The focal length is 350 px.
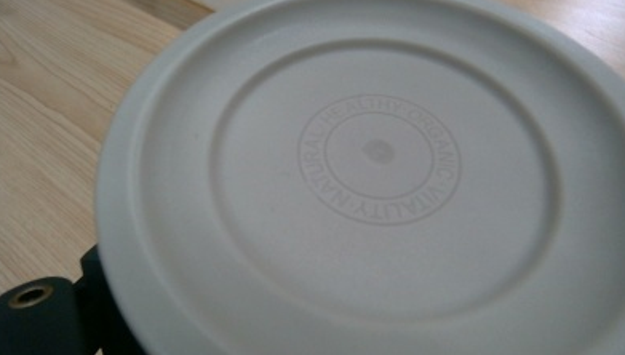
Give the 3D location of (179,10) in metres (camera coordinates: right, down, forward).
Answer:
(-0.097, -0.123, 0.257)

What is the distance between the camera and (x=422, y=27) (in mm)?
120

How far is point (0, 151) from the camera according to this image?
185 millimetres

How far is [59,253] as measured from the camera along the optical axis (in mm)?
150

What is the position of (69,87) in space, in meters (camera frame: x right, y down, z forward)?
(-0.147, -0.055, 0.212)

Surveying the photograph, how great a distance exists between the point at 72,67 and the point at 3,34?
0.244 ft

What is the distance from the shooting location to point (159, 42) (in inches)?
9.23

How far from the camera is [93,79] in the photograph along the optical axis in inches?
8.49

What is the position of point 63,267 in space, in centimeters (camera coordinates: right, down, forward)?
(-10.4, 3.8, 14.6)

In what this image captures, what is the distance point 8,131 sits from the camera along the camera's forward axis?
0.193 meters

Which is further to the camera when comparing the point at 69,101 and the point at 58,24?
the point at 58,24

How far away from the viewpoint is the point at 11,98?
208mm

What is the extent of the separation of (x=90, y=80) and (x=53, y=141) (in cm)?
4.9

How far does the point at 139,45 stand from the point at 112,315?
22.0 cm

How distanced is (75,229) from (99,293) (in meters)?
0.115

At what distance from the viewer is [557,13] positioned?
0.236 metres

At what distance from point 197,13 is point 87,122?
0.373ft

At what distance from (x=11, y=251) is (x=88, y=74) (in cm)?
11.8

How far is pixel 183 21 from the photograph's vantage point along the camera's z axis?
247 millimetres
